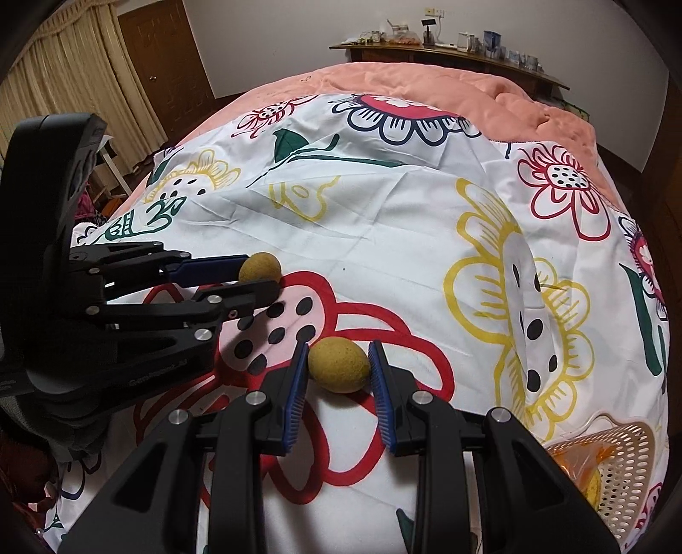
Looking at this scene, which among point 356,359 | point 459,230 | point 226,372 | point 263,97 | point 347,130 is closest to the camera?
point 356,359

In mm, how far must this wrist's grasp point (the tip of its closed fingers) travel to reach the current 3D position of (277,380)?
45

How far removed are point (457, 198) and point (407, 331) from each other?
0.125m

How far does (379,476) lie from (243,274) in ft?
0.459

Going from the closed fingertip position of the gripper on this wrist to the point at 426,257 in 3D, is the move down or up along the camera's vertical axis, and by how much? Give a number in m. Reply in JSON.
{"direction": "up", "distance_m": 0.052}

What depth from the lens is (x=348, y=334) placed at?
0.139m

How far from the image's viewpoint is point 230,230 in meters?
0.202

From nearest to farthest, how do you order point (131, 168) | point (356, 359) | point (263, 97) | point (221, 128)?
1. point (356, 359)
2. point (221, 128)
3. point (263, 97)
4. point (131, 168)

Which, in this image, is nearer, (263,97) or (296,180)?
(296,180)

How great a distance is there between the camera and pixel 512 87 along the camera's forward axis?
2.010 feet

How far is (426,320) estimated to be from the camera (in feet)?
0.436

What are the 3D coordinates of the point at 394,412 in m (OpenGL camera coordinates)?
(0.017, -0.041, -0.074)

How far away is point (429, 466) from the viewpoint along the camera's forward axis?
0.050 meters

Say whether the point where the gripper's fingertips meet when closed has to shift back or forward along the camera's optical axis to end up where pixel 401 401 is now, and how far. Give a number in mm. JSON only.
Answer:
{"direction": "back", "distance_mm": 50}

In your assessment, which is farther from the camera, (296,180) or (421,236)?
(296,180)

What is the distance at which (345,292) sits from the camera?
159 millimetres

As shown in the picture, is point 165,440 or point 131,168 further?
point 131,168

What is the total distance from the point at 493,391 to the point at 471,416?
0.181ft

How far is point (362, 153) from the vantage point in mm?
300

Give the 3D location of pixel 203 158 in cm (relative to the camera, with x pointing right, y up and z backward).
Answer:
(-28.2, 25.7, -45.3)

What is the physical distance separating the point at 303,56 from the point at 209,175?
280.7 centimetres

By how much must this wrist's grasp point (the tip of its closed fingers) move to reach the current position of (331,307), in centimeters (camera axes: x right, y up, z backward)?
(-0.6, 2.1, -2.5)

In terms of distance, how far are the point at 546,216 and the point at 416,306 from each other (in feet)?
0.870

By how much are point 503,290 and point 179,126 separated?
12.657 ft

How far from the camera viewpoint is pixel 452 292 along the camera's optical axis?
0.139 metres

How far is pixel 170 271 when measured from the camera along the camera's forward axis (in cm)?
13.4

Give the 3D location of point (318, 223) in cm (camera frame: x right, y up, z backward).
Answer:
(-1.6, 4.4, -19.8)
